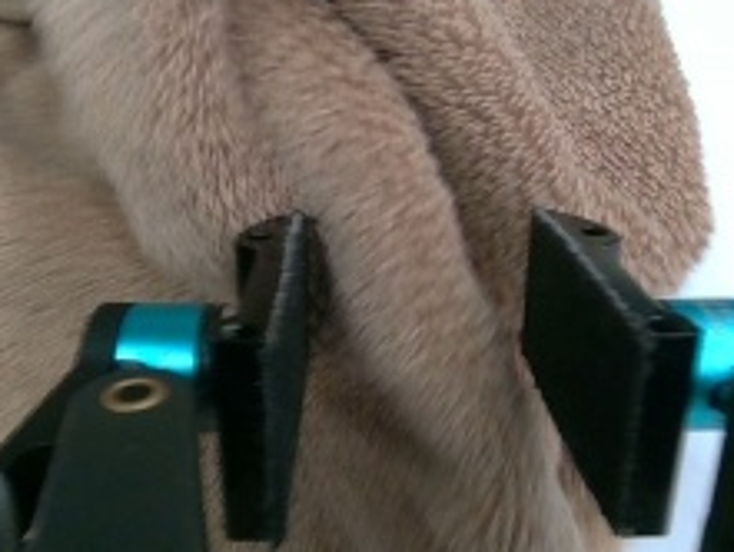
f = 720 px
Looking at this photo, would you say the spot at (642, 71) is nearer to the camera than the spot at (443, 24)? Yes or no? no
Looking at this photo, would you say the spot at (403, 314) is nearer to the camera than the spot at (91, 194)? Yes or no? yes
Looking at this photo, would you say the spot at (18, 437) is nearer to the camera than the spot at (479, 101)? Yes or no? yes
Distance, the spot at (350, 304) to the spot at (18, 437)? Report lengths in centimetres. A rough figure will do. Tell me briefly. Roughly 5 cm in a straight line.
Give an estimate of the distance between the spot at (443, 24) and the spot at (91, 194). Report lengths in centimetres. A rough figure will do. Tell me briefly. Straight line: 10 cm.
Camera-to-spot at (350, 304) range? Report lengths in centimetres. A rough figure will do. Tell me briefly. About 11 cm from the camera.
